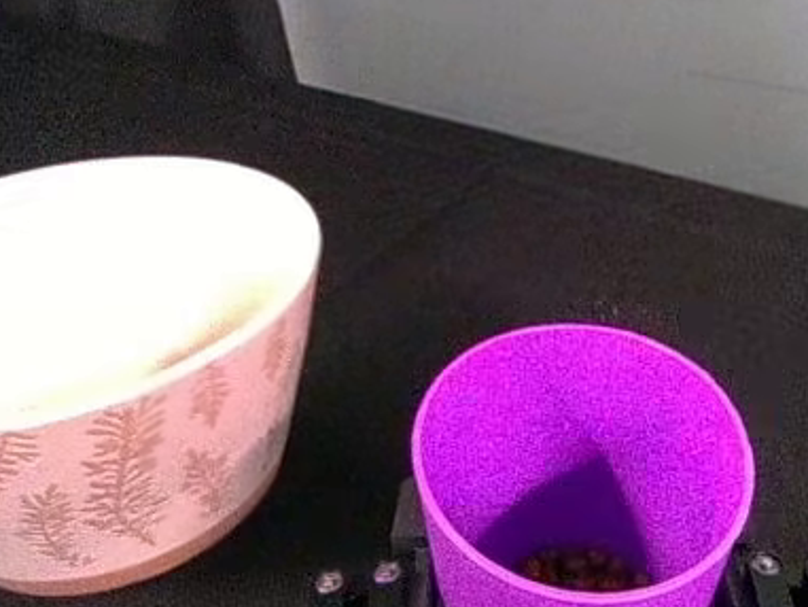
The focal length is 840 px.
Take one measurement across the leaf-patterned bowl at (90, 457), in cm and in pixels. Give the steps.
Real span ≈ 13.2 cm
Edge pixels: (77, 164), (77, 595)
Apparent span = 595 - 164 = 431 px
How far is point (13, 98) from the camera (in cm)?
54.7
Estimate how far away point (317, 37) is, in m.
0.952
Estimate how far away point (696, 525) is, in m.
0.150
